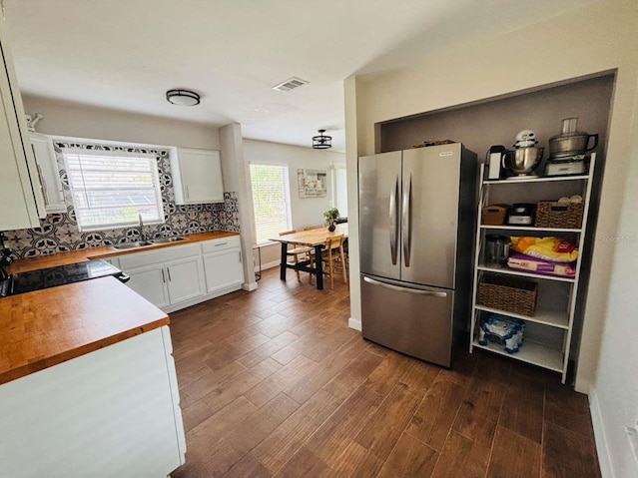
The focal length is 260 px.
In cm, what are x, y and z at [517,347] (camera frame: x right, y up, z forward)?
(159, -87, 212)

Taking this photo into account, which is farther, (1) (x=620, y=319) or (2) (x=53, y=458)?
(1) (x=620, y=319)

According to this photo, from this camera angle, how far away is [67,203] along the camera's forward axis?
9.41 ft

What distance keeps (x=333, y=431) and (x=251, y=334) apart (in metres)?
1.39

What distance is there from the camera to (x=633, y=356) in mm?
1211

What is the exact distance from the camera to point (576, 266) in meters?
1.75

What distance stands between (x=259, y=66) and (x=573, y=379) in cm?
327

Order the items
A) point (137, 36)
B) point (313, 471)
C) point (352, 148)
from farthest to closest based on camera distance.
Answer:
point (352, 148) > point (137, 36) > point (313, 471)

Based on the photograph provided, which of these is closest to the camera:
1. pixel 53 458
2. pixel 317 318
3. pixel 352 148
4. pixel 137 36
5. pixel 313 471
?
pixel 53 458

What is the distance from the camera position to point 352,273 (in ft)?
8.78

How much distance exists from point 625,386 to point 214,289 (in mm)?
3767

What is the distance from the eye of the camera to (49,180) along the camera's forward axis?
2467 millimetres

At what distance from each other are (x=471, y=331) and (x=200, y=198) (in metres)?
3.61

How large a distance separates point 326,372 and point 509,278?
1.71m

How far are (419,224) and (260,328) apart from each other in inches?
77.4

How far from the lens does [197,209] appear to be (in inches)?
156

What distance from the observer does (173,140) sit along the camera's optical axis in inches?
137

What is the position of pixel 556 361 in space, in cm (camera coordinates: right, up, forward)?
(177, -91, 197)

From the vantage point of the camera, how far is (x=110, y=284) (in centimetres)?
175

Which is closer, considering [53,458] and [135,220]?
[53,458]

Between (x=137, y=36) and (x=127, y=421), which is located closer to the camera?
(x=127, y=421)

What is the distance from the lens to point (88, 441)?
106 cm

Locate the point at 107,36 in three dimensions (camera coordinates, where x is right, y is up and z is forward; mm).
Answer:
(-1300, 1244, 1620)
